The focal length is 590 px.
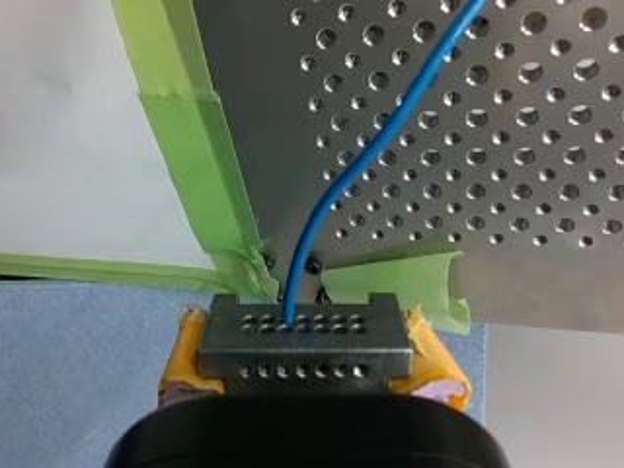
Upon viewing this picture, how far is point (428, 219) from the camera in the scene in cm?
30.7

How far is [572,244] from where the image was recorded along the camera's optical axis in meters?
0.296

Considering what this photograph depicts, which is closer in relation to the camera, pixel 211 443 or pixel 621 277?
pixel 211 443

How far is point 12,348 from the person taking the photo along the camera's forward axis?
19.08 inches

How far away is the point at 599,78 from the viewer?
9.31 inches

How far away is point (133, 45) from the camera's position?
279 mm

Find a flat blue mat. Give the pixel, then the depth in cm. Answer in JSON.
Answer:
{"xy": [24, 359], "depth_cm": 48.9}

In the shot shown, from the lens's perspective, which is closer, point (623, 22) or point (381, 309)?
point (381, 309)

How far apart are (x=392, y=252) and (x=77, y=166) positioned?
194mm

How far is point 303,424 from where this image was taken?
3.42 inches

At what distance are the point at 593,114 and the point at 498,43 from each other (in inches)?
1.99

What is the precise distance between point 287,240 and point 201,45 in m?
0.123

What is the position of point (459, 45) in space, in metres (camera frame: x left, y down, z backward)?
(-0.059, -0.075, -0.241)

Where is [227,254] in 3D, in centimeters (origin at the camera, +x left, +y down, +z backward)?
(5.4, 1.3, -37.0)

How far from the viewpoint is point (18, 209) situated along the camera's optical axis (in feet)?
1.298

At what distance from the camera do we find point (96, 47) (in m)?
0.286

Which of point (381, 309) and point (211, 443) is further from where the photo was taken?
point (381, 309)

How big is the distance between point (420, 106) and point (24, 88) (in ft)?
0.697
